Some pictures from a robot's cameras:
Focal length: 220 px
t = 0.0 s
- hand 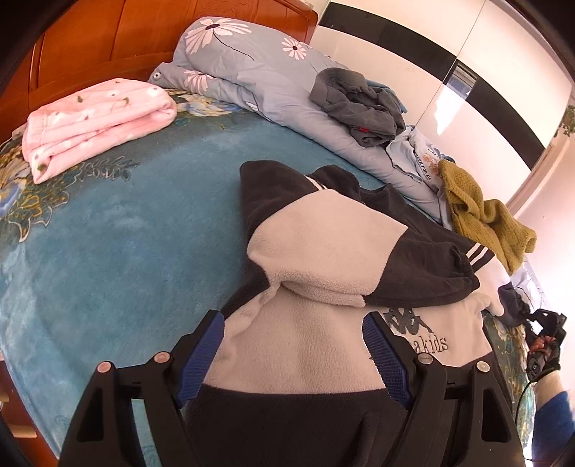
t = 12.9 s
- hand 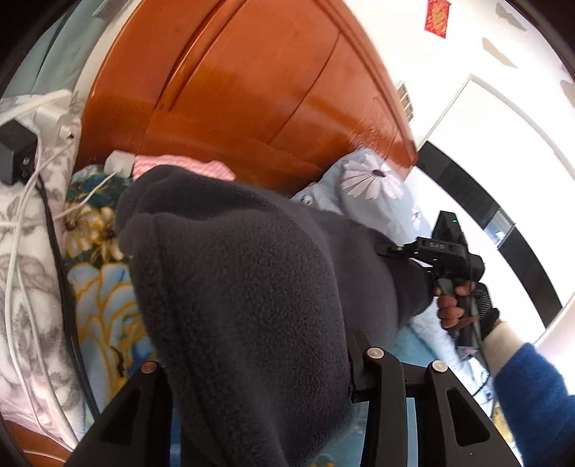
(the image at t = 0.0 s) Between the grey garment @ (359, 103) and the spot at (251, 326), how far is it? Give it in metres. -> 0.580 metres
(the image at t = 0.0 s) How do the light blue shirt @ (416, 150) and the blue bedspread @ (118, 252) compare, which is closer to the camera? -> the blue bedspread
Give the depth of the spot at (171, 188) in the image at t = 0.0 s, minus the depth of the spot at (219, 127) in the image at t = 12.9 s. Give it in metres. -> -0.155 metres
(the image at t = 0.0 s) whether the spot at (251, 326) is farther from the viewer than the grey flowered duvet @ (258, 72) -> no
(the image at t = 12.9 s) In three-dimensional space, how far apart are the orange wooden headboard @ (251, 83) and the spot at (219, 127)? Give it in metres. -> 0.115 metres
